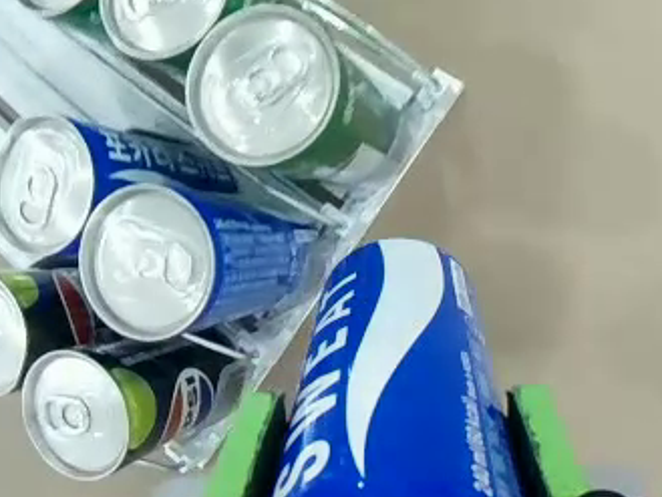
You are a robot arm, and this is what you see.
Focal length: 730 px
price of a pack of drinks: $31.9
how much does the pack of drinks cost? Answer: the pack costs $31.9.
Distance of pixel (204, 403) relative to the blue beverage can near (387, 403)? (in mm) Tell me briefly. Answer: Just about 216 mm.
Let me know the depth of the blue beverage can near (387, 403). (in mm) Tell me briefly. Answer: I'd say 127 mm.
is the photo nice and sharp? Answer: not really, it's bright enough but a bit soft and blurry.
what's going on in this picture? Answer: a gripper with green fingers is holding a blue drink can beside a clear rack filled with other cans.
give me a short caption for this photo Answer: gripper holding a can by a drink rack
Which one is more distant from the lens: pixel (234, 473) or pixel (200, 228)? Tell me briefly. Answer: Probably pixel (200, 228).
